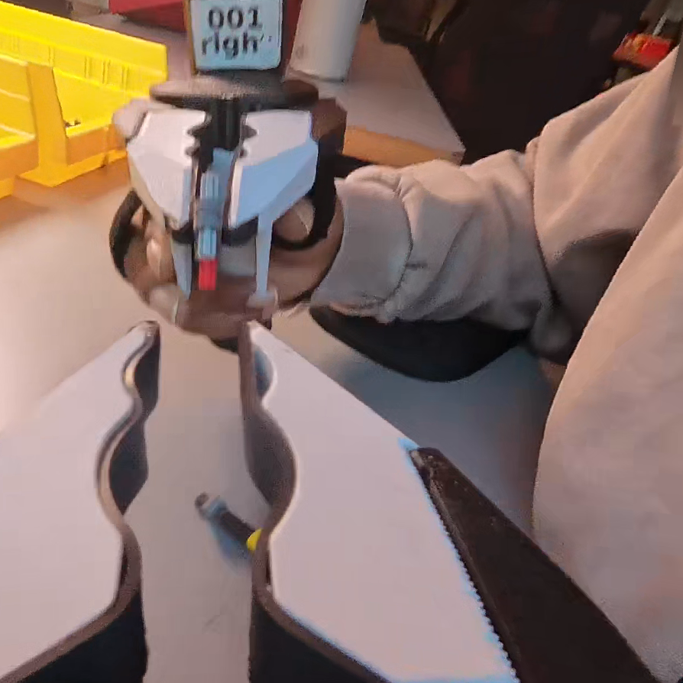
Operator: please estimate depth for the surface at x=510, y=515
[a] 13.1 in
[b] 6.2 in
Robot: a
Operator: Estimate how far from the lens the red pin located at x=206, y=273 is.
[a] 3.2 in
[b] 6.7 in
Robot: b
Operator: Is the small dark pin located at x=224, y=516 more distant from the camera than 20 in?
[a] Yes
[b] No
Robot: b
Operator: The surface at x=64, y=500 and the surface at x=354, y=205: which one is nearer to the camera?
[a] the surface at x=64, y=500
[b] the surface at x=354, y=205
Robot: a
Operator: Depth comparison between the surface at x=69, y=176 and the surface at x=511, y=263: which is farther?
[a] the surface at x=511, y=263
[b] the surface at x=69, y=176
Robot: b
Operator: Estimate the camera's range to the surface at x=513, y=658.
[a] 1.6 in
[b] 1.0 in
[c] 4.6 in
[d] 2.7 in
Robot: d
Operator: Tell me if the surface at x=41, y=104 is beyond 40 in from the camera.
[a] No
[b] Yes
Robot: a
